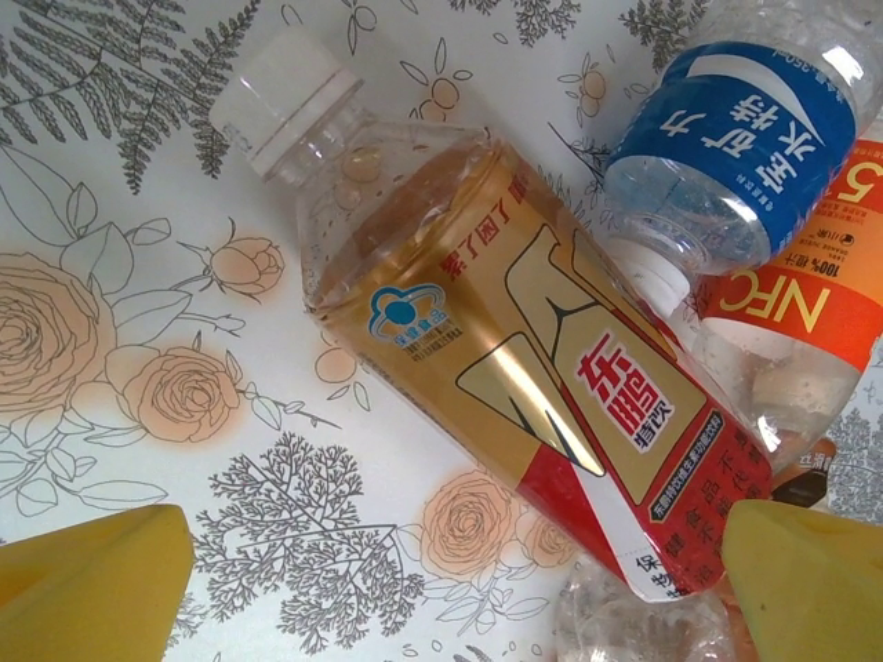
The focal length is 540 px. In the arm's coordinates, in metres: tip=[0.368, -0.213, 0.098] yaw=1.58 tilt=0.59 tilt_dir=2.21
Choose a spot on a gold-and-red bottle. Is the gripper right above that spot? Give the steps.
Gold-and-red bottle: pixel (524, 373)
Spot straight below the gripper: (328, 418)
Offset right in the image ≈ 0.027 m
Offset up in the image ≈ 0.023 m
Image right, in the arm's axes = (cos(yaw), sin(yaw)) = (cos(1.58), sin(1.58)) = (-0.009, 1.000)
Image up, in the arm's axes = (-sin(yaw), cos(yaw)) = (-1.000, -0.009)
Move = offset right × image right + offset up × image up = 0.027 × (-0.009, 1.000) + 0.023 × (-1.000, -0.009) = (-0.023, 0.027) m
New position = tip + move = (0.368, -0.213) + (-0.023, 0.027) = (0.345, -0.186) m
Length of the move = √((-0.023)² + 0.027²) = 0.035 m
Lined up (within 0.02 m)? 0.035 ≥ 0.02, so no
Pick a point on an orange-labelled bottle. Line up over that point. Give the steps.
Orange-labelled bottle: pixel (807, 309)
Spot straight below the gripper: (328, 418)
Offset right in the image ≈ 0.156 m
Offset up in the image ≈ 0.030 m
Image right, in the arm's axes = (cos(yaw), sin(yaw)) = (cos(1.58), sin(1.58)) = (-0.009, 1.000)
Image up, in the arm's axes = (-sin(yaw), cos(yaw)) = (-1.000, -0.009)
Move = offset right × image right + offset up × image up = 0.156 × (-0.009, 1.000) + 0.030 × (-1.000, -0.009) = (-0.031, 0.156) m
New position = tip + move = (0.368, -0.213) + (-0.031, 0.156) = (0.337, -0.057) m
Length of the move = √((-0.031)² + 0.156²) = 0.159 m
Lined up already (within 0.02 m)? 0.159 ≥ 0.02, so no
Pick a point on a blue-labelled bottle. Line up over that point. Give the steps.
Blue-labelled bottle: pixel (733, 152)
Spot straight below the gripper: (328, 418)
Offset right in the image ≈ 0.105 m
Offset up in the image ≈ 0.077 m
Image right, in the arm's axes = (cos(yaw), sin(yaw)) = (cos(1.58), sin(1.58)) = (-0.009, 1.000)
Image up, in the arm's axes = (-sin(yaw), cos(yaw)) = (-1.000, -0.009)
Move = offset right × image right + offset up × image up = 0.105 × (-0.009, 1.000) + 0.077 × (-1.000, -0.009) = (-0.078, 0.104) m
New position = tip + move = (0.368, -0.213) + (-0.078, 0.104) = (0.290, -0.109) m
Length of the move = √((-0.078)² + 0.104²) = 0.130 m
Lined up already (within 0.02 m)? 0.130 ≥ 0.02, so no
